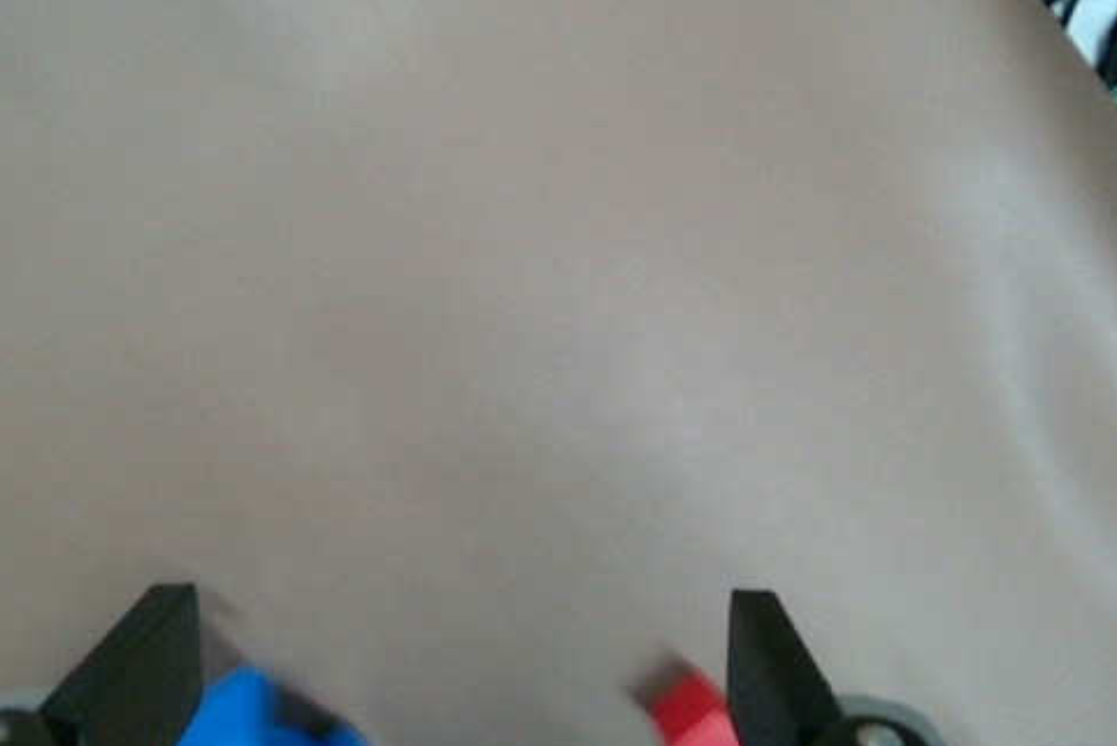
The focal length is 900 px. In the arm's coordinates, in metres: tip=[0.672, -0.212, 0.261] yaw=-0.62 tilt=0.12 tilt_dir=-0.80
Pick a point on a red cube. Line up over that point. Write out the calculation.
Red cube: at (695, 733)
Spot straight below the gripper: (438, 383)
Gap right in the picture: about 0.109 m
Gap up in the picture: about -0.158 m
Picture right, in the arm's axes = (cos(yaw), sin(yaw)) = (cos(-0.62), sin(-0.62)) = (0.814, -0.581)
Picture up, in the arm's axes = (-sin(yaw), cos(yaw)) = (0.581, 0.814)
Move = gap right * picture right + gap up * picture up = 0.109 * (0.814, -0.581) + (-0.158) * (0.581, 0.814) = (-0.003, -0.192) m
New position = tip + move = (0.672, -0.212) + (-0.003, -0.192) = (0.669, -0.404) m
Distance to move = sqrt((-0.003)^2 + (-0.192)^2) = 0.192 m
Lined up already (within 0.02 m)? 0.192 >= 0.02, so no
